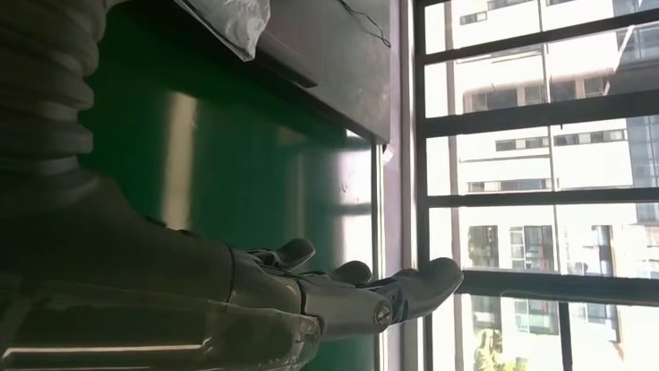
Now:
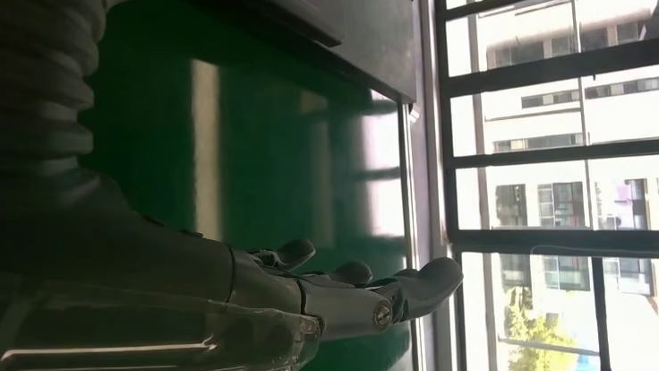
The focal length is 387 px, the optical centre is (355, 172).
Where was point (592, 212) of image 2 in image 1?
[560, 256]
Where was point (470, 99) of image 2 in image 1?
[446, 140]
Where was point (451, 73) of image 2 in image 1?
[428, 115]
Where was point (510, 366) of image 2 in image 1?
out of view
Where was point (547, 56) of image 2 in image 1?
[520, 104]
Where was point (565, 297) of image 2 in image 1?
[534, 341]
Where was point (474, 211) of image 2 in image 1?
[446, 251]
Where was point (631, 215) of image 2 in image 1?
[598, 261]
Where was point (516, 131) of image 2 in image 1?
[488, 173]
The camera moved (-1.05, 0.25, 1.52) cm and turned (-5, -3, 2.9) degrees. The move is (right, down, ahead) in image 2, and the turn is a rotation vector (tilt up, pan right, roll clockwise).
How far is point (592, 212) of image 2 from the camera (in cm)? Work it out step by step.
Same point in image 1: (560, 256)
Lens distortion: small
With the camera's turn undone = (560, 256) rotated by (5, 3, -2.9) degrees = (587, 212)
Parallax in x = 587 − 592 = -5 px, too small to triangulate
Depth ≈ 156.9 cm
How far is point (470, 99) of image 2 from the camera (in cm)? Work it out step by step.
Same point in image 1: (446, 140)
Lens distortion: small
With the camera's turn undone = (446, 140) rotated by (5, 3, -2.9) degrees = (466, 100)
Parallax in x = 466 − 470 = -4 px, too small to triangulate
Depth ≈ 184.7 cm
